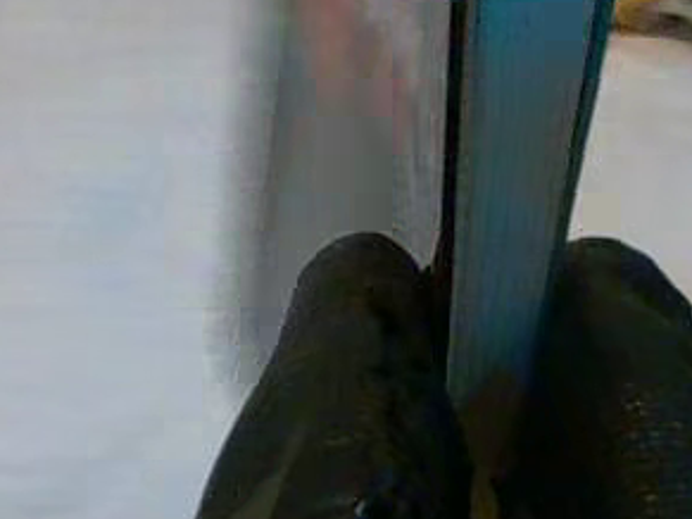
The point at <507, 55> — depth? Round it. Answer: 0.06 m
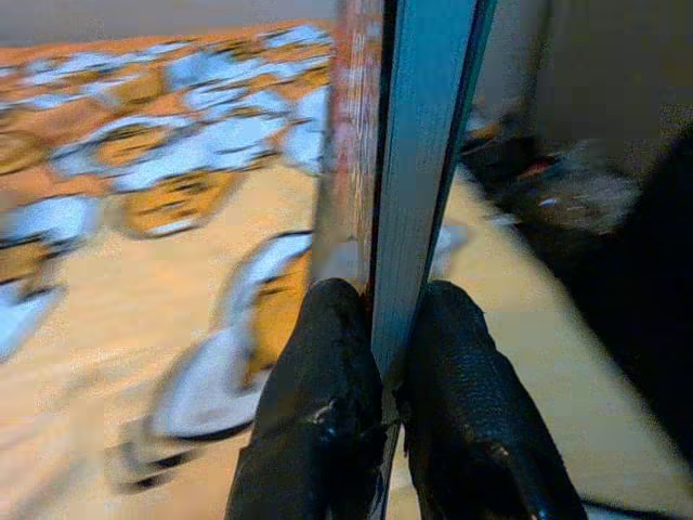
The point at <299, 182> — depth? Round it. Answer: 0.45 m
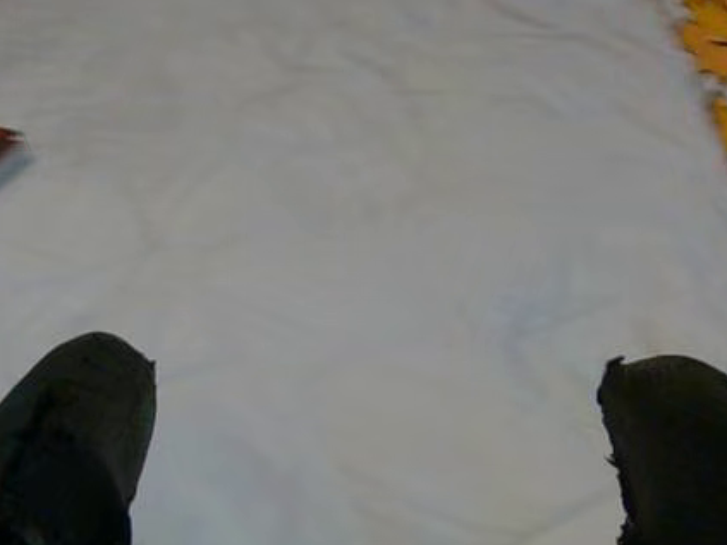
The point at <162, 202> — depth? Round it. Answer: 0.46 m
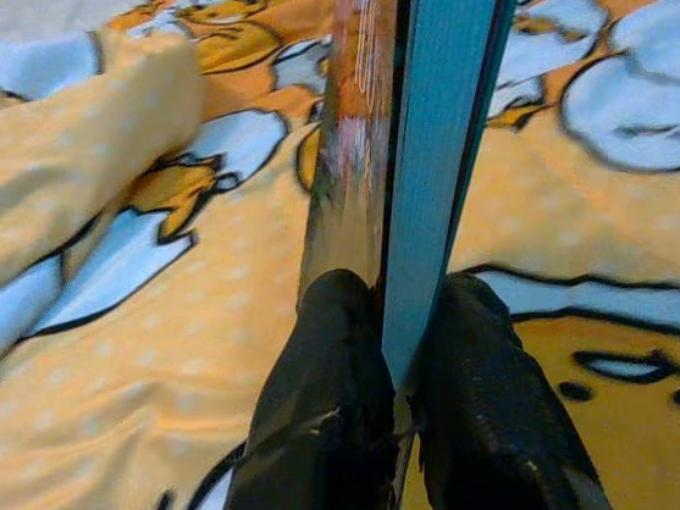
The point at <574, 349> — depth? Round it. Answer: 0.19 m
